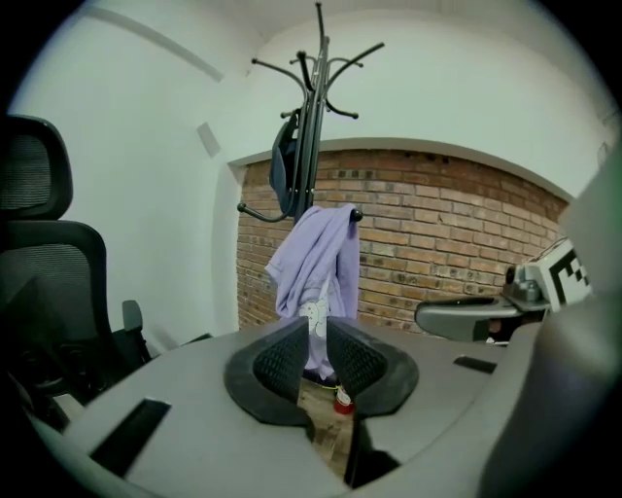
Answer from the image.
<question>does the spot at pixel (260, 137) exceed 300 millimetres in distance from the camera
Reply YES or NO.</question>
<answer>YES.</answer>
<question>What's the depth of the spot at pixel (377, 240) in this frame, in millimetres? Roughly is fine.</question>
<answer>637</answer>
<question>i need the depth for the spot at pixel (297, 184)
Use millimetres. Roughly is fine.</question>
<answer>307</answer>
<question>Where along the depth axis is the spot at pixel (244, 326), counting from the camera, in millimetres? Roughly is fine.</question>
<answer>1059</answer>
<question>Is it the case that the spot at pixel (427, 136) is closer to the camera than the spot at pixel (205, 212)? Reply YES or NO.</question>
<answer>YES.</answer>
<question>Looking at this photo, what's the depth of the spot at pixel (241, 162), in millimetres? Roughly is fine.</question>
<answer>841</answer>
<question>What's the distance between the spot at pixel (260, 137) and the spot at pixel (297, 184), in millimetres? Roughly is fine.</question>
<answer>679</answer>
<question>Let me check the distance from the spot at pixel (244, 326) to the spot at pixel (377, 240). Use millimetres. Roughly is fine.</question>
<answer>1173</answer>
